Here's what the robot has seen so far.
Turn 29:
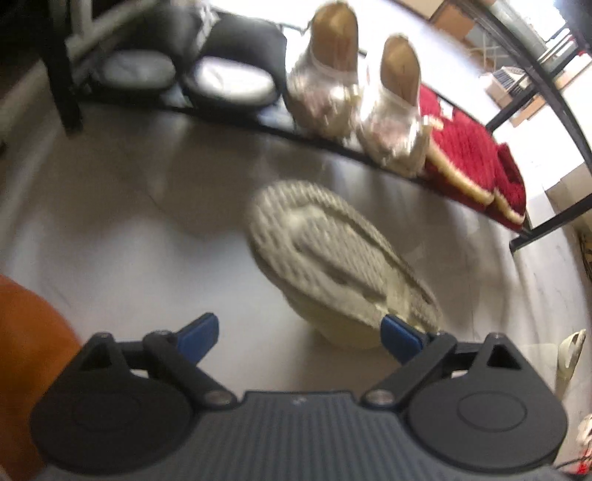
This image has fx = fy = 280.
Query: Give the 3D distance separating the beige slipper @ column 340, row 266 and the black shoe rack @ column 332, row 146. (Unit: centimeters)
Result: 17.0 cm
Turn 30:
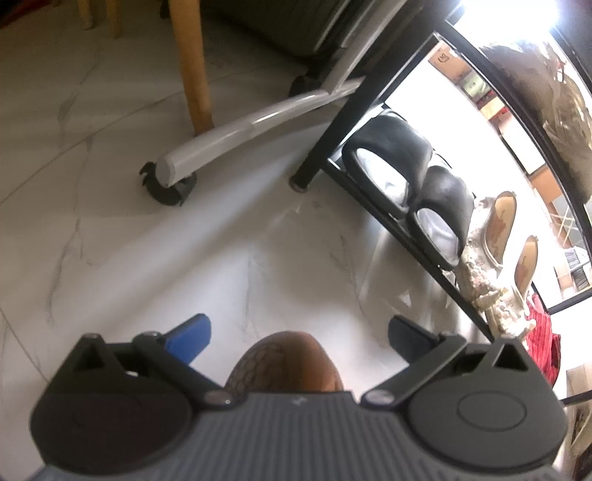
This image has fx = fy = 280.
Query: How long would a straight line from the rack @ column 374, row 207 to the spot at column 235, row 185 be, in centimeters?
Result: 18.8 cm
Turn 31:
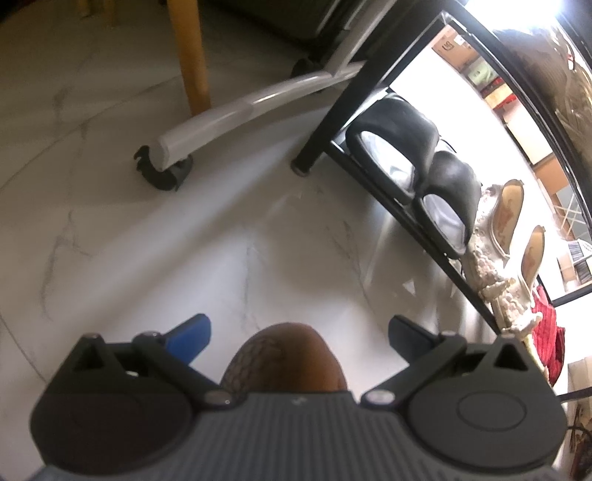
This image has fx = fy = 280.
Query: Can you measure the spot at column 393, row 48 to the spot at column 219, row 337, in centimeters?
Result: 33.0 cm
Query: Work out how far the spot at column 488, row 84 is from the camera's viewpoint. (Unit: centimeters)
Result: 214.0 cm
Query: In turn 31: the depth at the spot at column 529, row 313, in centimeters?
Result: 32.6 cm
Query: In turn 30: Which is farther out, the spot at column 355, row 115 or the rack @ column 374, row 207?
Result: The rack @ column 374, row 207
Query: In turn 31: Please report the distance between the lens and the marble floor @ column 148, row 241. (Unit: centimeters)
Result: 25.6 cm
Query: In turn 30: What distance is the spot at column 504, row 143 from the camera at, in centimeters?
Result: 204.3 cm
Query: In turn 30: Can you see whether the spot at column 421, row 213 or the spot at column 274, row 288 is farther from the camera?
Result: The spot at column 421, row 213
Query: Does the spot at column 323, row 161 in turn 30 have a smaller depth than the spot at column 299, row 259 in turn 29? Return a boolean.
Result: False
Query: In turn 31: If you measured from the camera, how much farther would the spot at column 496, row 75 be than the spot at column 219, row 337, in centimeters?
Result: 175.2 cm
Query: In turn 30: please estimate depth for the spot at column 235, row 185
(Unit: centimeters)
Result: 35.0 cm
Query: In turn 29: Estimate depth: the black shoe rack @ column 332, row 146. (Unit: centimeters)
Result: 30.2 cm
